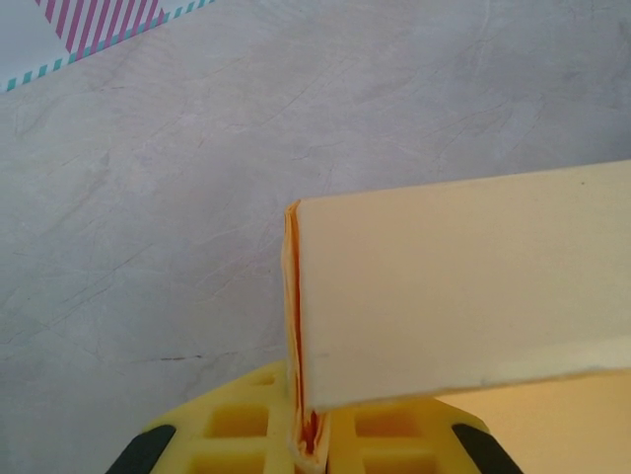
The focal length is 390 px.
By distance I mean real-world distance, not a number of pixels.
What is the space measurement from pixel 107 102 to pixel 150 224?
0.391 ft

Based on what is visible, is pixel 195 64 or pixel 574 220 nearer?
pixel 574 220

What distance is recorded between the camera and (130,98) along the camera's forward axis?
262 mm

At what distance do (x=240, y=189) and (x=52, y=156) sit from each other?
4.98 inches

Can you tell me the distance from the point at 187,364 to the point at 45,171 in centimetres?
15.9

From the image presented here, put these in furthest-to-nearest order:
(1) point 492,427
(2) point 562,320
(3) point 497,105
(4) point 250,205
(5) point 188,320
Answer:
(3) point 497,105 > (4) point 250,205 > (5) point 188,320 > (1) point 492,427 > (2) point 562,320

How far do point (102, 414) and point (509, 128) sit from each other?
24.3 centimetres

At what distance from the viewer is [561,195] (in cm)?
7.8

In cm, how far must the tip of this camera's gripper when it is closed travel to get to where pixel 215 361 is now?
7.8

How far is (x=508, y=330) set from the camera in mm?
63

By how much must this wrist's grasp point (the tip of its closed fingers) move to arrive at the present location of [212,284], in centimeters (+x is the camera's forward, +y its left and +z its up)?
(8.5, 4.6, 1.4)

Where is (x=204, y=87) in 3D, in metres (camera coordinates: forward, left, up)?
(0.262, 0.072, 0.102)

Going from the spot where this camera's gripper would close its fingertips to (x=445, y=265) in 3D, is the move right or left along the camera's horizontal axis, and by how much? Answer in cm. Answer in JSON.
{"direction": "right", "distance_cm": 2.3}

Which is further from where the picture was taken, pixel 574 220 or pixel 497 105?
pixel 497 105

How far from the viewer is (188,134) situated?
237 millimetres

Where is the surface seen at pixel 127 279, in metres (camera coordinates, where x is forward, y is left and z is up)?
(0.183, 0.087, -0.020)

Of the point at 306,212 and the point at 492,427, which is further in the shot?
the point at 492,427

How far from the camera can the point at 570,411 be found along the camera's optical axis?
0.136m

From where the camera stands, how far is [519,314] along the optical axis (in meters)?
0.064

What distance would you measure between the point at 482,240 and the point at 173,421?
6.3 cm

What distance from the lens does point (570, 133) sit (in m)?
0.211

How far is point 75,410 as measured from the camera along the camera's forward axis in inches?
5.99

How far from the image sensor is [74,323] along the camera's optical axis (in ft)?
0.567

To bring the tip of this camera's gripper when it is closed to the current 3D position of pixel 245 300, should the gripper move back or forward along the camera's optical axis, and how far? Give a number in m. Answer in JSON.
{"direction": "forward", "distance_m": 0.080}

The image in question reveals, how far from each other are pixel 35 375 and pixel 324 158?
0.170 meters

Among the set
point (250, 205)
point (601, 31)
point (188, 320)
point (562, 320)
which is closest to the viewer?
point (562, 320)

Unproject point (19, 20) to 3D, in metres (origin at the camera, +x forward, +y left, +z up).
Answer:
(0.285, 0.216, 0.162)
